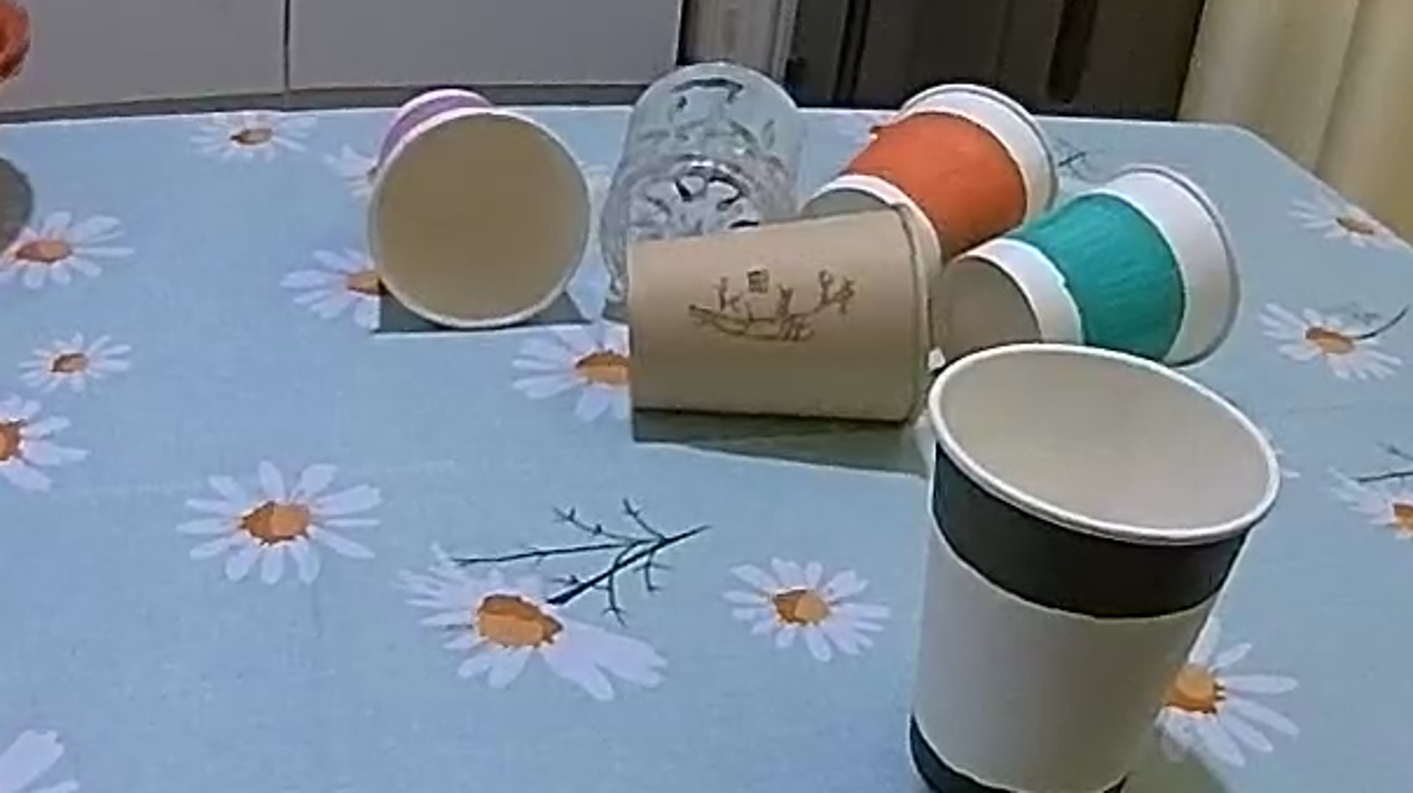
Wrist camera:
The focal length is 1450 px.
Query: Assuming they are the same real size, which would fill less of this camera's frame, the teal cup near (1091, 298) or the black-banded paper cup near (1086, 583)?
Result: the teal cup
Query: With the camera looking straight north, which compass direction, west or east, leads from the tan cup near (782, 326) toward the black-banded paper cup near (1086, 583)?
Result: east
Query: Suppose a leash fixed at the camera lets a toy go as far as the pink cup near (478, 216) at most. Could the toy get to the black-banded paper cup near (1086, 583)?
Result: yes
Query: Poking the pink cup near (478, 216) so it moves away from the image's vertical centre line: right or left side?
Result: right
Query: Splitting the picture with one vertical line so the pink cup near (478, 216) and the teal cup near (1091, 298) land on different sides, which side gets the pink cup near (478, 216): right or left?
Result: left
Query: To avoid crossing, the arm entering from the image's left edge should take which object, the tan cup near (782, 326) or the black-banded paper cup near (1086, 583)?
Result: the tan cup
